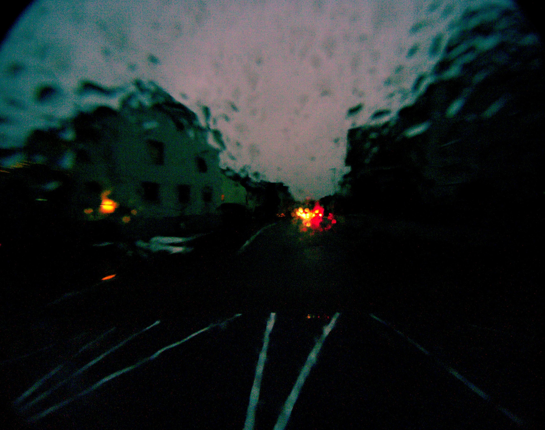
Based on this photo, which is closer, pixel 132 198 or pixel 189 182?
pixel 132 198

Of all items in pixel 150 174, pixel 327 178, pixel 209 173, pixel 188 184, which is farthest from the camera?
pixel 327 178

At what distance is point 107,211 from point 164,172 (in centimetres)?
371

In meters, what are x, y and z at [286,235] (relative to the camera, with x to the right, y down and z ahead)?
(0.90, 1.25, 13.39)

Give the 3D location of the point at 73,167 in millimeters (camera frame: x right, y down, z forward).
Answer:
(-11457, -2871, 10980)

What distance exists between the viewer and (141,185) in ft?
35.7

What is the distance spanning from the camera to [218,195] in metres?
17.0

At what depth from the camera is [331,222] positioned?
24052mm

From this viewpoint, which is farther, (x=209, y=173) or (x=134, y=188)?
(x=209, y=173)

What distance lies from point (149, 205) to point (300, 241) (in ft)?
29.8

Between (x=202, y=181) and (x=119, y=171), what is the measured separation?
5840mm

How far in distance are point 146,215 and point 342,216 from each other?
17.0 meters

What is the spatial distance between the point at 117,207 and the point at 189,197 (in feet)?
15.4

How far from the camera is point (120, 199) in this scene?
9.93 metres

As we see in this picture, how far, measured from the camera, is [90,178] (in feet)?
34.2

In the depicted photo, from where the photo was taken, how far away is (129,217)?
10297 millimetres

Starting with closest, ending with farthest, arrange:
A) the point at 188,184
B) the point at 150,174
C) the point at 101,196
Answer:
the point at 101,196
the point at 150,174
the point at 188,184

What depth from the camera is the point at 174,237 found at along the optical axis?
10.4m

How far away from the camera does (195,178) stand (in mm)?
14575

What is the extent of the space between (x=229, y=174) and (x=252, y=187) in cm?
480

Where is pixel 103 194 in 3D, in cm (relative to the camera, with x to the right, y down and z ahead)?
(-897, -120, 1011)

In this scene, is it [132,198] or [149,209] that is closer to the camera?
[132,198]

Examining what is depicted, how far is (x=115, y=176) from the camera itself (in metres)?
9.71
